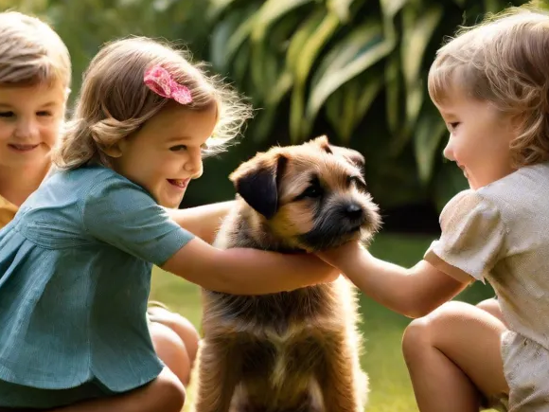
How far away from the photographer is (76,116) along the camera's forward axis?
4.39 metres

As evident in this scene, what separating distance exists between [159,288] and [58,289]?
132 inches

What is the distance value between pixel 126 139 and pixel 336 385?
3.97ft

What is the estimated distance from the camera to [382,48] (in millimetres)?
8773

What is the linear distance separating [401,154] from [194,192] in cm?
193

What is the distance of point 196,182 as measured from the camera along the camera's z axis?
10036mm

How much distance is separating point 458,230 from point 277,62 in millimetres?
5921

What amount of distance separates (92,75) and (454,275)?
156 cm

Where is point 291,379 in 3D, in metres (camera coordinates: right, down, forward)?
(0.06, 0.66, 4.37)

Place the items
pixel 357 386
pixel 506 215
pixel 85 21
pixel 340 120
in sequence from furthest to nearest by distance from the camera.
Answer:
1. pixel 85 21
2. pixel 340 120
3. pixel 357 386
4. pixel 506 215

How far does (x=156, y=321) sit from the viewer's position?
5.23m

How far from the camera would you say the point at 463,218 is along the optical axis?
3.73 meters

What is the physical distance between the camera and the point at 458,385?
408 cm

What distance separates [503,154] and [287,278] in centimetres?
86

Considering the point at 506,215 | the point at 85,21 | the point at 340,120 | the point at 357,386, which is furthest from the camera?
the point at 85,21

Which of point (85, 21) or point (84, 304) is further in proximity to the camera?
point (85, 21)

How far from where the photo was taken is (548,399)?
3.78m

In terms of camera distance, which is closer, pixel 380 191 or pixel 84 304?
pixel 84 304

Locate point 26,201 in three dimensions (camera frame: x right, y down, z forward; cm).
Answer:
(-97, -2, 452)

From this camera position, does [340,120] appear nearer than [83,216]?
No

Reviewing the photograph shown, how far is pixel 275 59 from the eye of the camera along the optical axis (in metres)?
9.49

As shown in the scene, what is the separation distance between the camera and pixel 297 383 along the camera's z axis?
14.4 feet

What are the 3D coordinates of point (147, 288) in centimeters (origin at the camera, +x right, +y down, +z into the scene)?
(-50, 33, 454)
